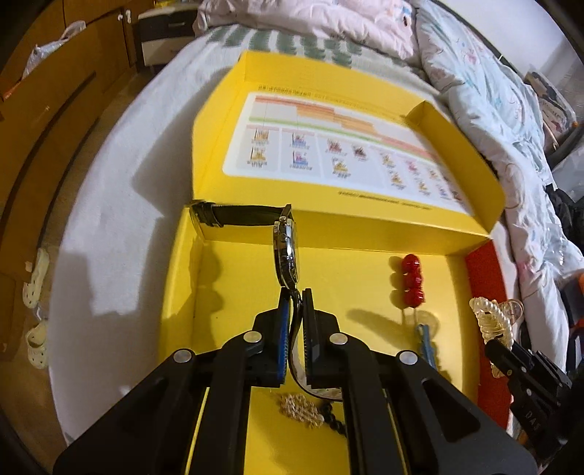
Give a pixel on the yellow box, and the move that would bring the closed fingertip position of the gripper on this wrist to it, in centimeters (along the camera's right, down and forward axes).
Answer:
[183,278], offset (-7.5, -0.8, 0.9)

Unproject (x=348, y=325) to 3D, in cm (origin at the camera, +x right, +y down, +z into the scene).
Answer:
(4.7, 7.5, 18.1)

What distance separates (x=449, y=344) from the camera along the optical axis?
0.185m

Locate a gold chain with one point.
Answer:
(299, 407)

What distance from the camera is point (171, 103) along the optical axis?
24.5 cm

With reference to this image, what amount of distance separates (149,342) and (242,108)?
0.839 feet

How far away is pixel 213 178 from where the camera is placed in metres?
0.161

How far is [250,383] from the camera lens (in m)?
0.065

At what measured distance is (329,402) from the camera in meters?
0.144

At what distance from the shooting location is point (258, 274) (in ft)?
0.621

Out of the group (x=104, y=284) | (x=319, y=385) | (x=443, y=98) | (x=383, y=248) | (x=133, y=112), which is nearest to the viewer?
(x=319, y=385)

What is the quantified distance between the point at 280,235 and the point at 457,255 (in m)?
0.260

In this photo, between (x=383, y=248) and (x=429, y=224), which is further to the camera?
(x=383, y=248)

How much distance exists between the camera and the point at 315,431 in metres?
0.134

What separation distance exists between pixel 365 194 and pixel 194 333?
18.2cm

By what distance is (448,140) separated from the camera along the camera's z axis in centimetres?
26.9

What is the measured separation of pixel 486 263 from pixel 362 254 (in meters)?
0.176

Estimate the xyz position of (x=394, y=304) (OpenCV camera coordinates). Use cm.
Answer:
(9.7, 6.4, 19.6)

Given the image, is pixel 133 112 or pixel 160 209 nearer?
pixel 160 209

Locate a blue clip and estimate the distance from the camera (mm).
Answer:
[425,344], 170 mm

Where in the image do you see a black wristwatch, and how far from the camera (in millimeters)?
(288,252), 105 millimeters

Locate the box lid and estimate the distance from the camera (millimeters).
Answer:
[329, 146], 211 millimeters

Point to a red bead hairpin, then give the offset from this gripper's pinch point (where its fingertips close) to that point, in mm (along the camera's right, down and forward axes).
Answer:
(412, 280), offset (116, 6, 64)
